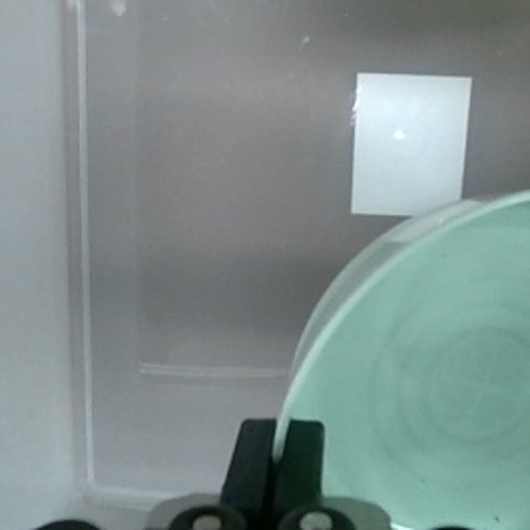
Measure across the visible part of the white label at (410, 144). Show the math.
Actual span: about 3.6 cm
Opposite edges: (352, 143), (466, 146)
Span in the image = sqrt((466 - 352)^2 + (146 - 143)^2) = 114 px
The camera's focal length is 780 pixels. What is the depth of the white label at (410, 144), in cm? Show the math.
Distance from the camera = focal length * actual span / span in the image = 780 * 3.6 / 114 = 24.6 cm
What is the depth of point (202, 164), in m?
0.253
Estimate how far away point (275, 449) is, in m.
0.147
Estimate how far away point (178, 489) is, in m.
0.292
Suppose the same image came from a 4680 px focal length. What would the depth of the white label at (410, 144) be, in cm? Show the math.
Distance from the camera = focal length * actual span / span in the image = 4680 * 3.6 / 114 = 147.8 cm
